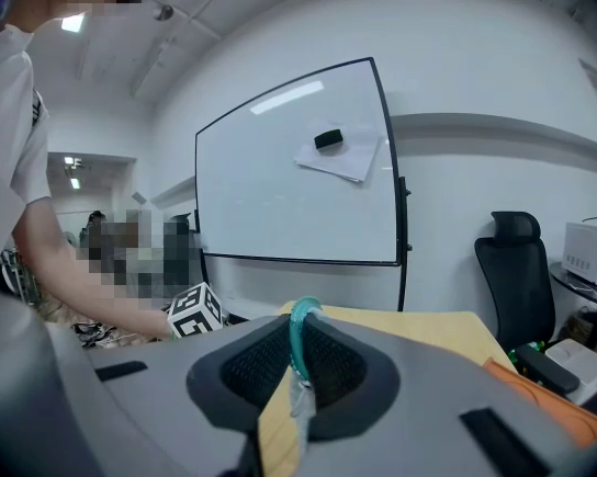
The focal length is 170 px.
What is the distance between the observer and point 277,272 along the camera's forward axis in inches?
45.71

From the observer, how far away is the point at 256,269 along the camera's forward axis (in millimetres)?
1243

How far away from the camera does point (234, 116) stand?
783 millimetres

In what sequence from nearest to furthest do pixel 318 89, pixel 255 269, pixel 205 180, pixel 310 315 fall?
pixel 310 315
pixel 318 89
pixel 205 180
pixel 255 269

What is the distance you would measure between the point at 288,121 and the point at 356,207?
50.1 centimetres

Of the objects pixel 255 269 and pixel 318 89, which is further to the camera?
pixel 255 269

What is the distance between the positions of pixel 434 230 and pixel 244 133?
1.126m

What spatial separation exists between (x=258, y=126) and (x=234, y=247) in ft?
2.183

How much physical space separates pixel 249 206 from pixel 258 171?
18.3cm

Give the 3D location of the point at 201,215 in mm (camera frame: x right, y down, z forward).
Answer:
(-652, -152, 1013)

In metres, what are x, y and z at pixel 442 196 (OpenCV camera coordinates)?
(0.737, -0.209, 0.670)

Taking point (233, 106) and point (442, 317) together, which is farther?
point (233, 106)

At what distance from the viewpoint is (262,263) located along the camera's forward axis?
47.46 inches

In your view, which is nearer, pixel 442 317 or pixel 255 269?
pixel 442 317

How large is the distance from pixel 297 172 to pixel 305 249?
0.336m

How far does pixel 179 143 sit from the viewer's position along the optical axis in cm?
133.2

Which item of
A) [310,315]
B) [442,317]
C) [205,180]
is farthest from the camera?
[205,180]

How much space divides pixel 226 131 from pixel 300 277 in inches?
40.44

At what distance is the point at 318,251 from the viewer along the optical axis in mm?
699

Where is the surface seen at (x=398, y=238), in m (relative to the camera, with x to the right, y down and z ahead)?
(0.368, 0.002, 0.551)

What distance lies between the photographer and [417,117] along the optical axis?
564 mm

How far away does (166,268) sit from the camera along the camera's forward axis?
4.333ft

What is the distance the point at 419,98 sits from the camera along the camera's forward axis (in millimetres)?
510
